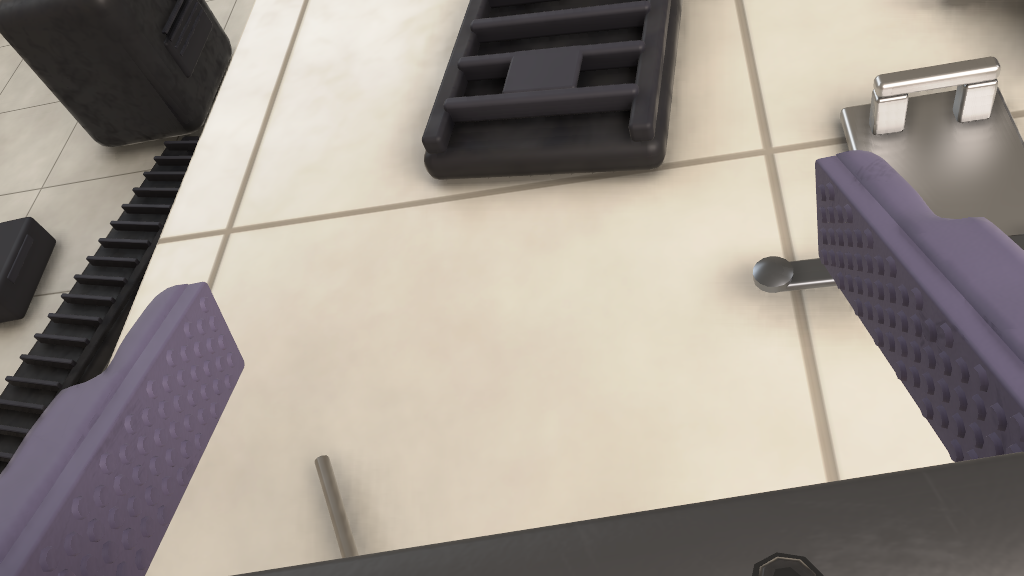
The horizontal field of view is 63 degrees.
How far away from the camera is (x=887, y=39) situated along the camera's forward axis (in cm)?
43.3

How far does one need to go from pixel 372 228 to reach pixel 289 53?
0.199 metres

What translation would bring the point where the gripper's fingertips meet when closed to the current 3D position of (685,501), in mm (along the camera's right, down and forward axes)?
(66, 84, 160)

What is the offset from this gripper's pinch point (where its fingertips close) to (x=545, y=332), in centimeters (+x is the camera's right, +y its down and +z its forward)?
(1.6, 2.4, 22.4)

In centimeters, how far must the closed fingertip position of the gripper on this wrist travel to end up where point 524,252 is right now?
25.7

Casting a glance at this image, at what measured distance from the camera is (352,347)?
40.1 centimetres

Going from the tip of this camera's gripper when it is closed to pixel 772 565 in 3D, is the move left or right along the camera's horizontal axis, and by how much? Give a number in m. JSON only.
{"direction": "right", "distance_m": 0.019}

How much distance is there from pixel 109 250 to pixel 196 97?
0.417 m

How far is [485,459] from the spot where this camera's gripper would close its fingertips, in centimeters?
20.7

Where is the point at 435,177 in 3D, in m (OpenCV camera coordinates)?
(-0.042, -0.060, 0.450)

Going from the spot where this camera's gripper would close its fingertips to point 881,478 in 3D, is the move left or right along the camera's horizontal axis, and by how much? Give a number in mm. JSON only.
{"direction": "right", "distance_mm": 28}

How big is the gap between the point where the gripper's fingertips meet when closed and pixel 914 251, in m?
0.069

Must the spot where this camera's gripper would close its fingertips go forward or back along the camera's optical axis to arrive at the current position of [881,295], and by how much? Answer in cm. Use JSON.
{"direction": "back", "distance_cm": 3.4}

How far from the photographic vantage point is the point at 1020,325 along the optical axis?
3.63 inches

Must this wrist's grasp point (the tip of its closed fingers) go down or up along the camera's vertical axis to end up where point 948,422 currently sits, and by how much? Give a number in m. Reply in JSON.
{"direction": "down", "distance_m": 0.020}

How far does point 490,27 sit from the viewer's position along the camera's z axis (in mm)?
477

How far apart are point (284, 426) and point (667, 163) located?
227mm

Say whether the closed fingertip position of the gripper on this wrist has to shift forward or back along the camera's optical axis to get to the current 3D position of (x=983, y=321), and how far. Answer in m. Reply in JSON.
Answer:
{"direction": "back", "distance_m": 0.057}

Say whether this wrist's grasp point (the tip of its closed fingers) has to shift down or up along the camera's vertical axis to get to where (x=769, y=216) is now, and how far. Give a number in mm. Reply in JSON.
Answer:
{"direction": "up", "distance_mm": 29}

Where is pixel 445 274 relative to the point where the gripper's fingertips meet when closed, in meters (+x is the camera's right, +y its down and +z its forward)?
(-0.033, -0.003, 0.261)
